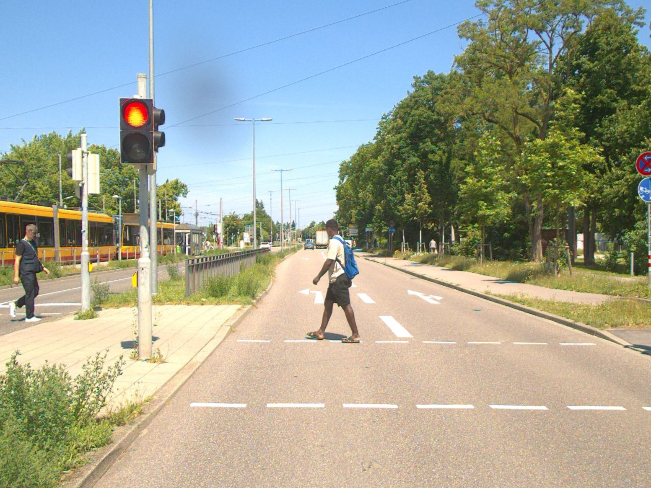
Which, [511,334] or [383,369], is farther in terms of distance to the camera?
[511,334]

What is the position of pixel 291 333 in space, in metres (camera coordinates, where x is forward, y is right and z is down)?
(11.17, -0.57, 1.40)

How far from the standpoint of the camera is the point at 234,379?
7.41m

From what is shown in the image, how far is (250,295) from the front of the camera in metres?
16.2

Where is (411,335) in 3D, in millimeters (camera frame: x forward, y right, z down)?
(10924, 1377, 1406)

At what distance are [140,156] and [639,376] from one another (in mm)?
6320

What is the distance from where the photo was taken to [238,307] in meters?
14.4

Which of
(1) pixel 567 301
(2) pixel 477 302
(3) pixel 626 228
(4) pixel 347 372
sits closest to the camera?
(4) pixel 347 372

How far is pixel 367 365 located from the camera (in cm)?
836

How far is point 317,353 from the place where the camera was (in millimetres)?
9085

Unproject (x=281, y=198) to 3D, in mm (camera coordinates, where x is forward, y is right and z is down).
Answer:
(71634, -4636, -4575)

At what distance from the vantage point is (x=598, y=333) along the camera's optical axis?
11264 millimetres

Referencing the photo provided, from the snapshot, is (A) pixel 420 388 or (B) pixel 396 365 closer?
(A) pixel 420 388

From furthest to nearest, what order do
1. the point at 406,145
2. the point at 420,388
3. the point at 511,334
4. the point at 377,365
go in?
the point at 406,145 > the point at 511,334 > the point at 377,365 > the point at 420,388

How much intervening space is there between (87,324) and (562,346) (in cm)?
794

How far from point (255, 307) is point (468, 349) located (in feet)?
21.9

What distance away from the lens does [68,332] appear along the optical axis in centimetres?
1065

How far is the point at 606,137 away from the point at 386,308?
2646cm

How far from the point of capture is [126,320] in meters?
12.1

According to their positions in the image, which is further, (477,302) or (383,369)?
(477,302)

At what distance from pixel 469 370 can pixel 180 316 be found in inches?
245

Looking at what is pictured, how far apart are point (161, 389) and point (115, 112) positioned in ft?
10.4

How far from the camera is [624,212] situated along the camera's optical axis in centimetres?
3091
